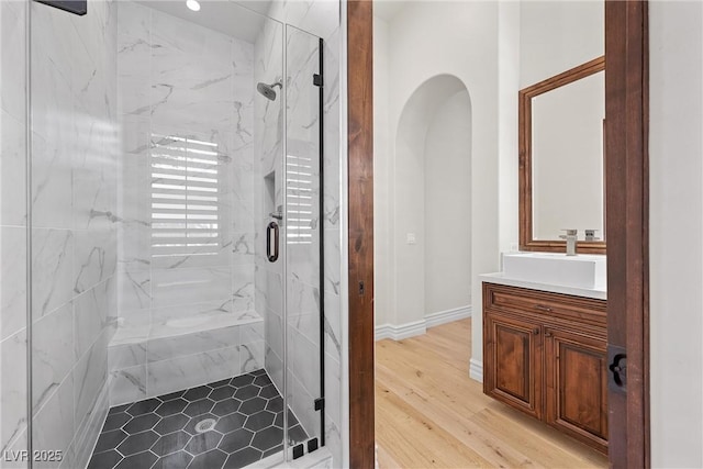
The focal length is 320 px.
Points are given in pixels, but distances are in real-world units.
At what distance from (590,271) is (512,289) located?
423mm

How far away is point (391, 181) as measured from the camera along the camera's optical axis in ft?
10.9

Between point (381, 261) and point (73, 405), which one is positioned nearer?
point (73, 405)

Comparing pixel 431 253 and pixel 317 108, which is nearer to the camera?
pixel 317 108

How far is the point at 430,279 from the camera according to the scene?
3820 millimetres

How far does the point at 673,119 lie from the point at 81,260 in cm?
193

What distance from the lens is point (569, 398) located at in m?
1.63

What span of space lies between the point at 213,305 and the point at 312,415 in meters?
0.86

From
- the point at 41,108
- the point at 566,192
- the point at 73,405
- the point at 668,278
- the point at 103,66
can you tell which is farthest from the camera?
the point at 566,192

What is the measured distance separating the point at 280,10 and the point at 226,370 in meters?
2.10

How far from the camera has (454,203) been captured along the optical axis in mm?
4031

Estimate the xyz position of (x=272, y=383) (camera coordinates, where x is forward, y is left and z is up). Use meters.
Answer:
(1.68, 0.41, -0.79)

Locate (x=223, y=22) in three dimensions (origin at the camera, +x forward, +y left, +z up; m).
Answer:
(1.85, 0.75, 1.24)

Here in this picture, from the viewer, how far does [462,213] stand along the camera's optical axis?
413 centimetres

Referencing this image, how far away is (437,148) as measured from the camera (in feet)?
12.6

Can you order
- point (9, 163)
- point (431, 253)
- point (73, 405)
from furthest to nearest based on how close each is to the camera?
point (431, 253)
point (73, 405)
point (9, 163)

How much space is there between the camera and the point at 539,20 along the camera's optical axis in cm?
236

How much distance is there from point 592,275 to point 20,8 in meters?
2.41

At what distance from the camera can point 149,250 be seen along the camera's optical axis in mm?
1818

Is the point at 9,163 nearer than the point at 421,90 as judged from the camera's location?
Yes

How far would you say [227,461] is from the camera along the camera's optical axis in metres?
1.36

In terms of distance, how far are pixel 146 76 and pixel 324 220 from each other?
1.38 meters

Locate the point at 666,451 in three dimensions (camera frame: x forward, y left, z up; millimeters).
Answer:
(507, -503, -347)
